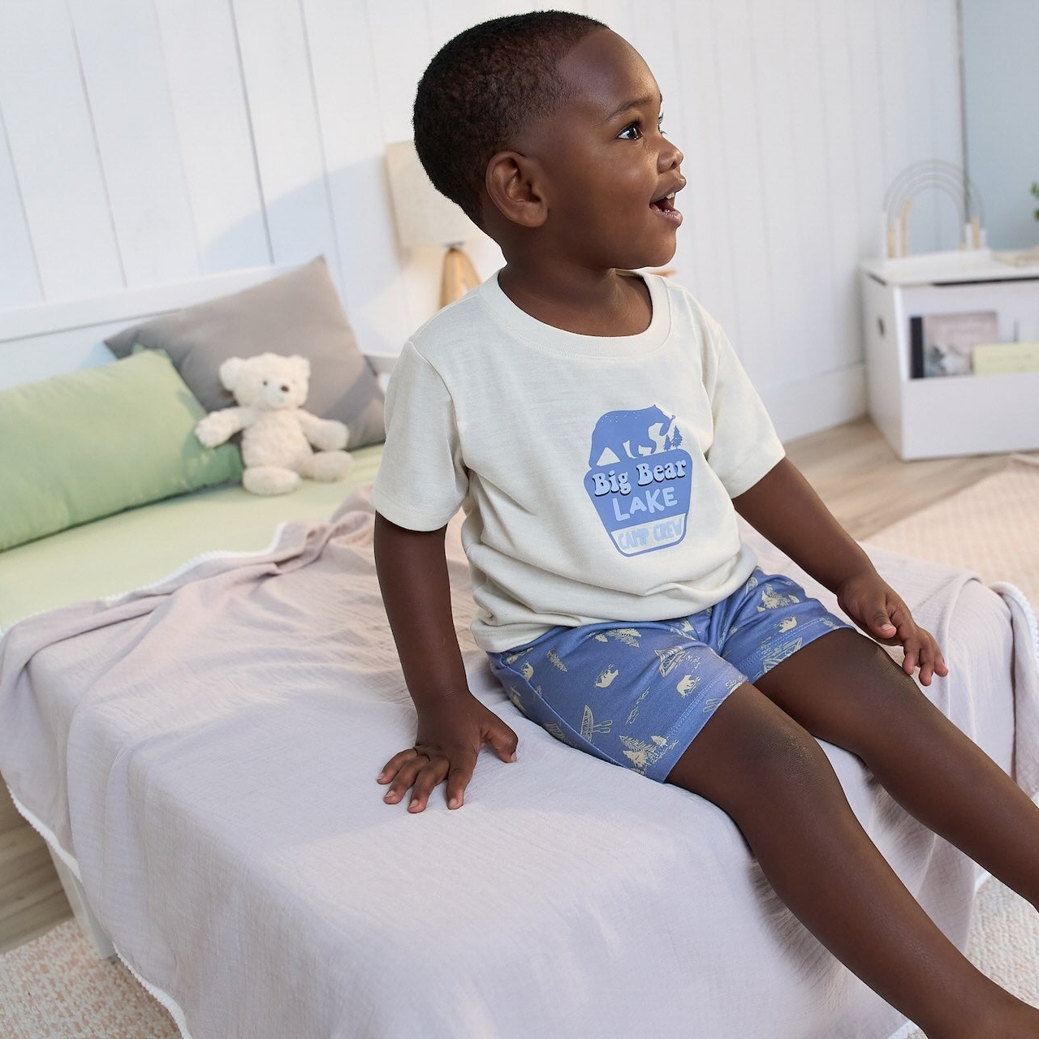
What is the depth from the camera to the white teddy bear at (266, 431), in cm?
190.4
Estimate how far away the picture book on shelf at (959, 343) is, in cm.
286.7
